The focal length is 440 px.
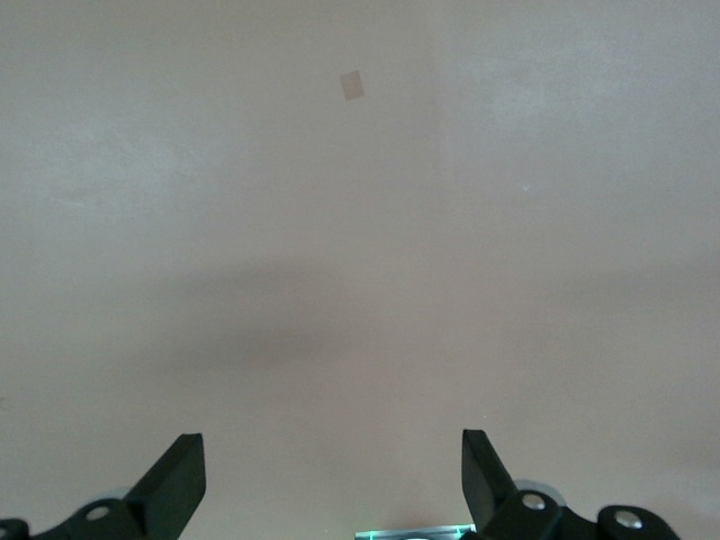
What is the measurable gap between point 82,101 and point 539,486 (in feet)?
2.65

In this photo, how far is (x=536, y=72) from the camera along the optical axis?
50.3cm

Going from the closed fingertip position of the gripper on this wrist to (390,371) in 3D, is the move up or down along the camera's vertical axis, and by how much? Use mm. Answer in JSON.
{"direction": "down", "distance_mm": 72}

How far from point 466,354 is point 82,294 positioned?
1.750 feet

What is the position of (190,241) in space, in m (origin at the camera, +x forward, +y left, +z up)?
(0.573, 0.227, 0.044)

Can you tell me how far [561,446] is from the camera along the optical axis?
61.6 centimetres

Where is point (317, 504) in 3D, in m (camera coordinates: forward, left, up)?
(0.661, 0.070, -0.350)

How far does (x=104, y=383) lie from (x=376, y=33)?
0.60m

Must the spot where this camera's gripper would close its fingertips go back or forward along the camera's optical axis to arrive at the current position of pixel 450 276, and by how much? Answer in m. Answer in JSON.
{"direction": "forward", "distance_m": 0.401}

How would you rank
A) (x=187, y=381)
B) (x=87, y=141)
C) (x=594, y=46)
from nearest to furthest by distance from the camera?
(x=594, y=46) → (x=87, y=141) → (x=187, y=381)

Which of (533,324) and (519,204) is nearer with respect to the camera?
(519,204)

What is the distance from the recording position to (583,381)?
591mm

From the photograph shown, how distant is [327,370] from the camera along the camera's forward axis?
23.89 inches

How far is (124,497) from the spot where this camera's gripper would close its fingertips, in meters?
0.07

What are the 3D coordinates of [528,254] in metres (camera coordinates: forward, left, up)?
(0.554, -0.210, 0.026)

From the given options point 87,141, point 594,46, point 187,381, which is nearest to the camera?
point 594,46

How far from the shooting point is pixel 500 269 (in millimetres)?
560

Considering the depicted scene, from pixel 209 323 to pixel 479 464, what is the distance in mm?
535

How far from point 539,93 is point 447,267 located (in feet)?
0.76

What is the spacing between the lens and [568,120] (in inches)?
20.21

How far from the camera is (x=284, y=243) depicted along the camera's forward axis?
56.7 cm

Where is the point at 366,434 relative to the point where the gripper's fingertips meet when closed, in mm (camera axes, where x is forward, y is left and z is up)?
(463, -14, -168)

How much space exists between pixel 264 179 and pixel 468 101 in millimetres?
265

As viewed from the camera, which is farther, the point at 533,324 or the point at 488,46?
the point at 533,324

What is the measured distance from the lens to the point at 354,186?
0.55 m

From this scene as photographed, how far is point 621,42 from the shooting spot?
0.49 m

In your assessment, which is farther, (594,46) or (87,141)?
(87,141)
